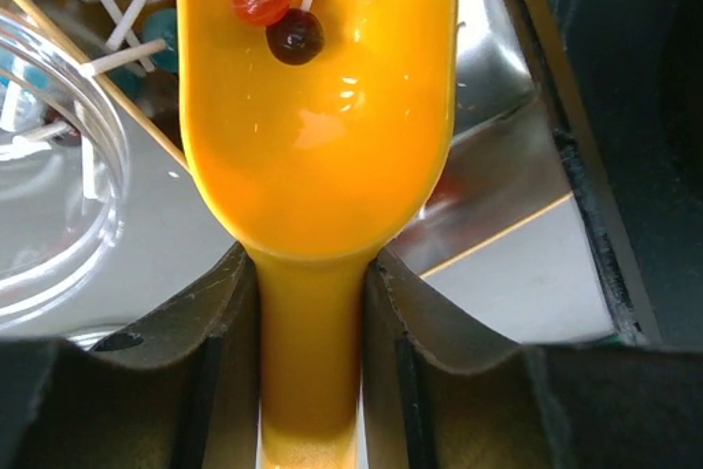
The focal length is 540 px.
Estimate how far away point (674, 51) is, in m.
0.066
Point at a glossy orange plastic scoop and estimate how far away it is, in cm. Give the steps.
Location: (317, 157)
Opposite edges: (188, 160), (443, 160)
Size in the image = 443 - 188 = 255 px
Physical size ~ 5.6 cm
Depth = focal length * physical size / size in the image = 540 * 5.6 / 255 = 11.9 cm
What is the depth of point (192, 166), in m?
0.117
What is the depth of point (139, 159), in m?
0.185
